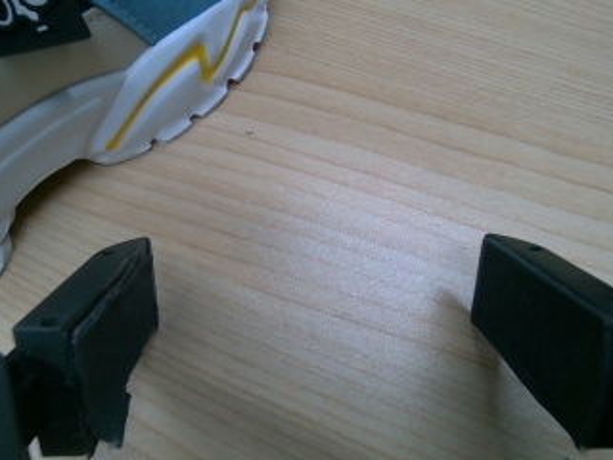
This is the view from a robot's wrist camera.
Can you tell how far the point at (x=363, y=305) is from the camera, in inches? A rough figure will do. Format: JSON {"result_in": 4}
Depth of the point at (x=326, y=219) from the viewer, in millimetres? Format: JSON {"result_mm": 118}
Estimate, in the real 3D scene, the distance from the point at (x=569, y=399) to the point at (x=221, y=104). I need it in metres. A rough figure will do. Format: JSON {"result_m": 0.12}
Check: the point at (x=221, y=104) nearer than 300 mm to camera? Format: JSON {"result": true}
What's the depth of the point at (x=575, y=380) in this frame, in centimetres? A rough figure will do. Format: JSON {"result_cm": 7}
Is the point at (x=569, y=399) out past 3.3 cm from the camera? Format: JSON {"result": true}
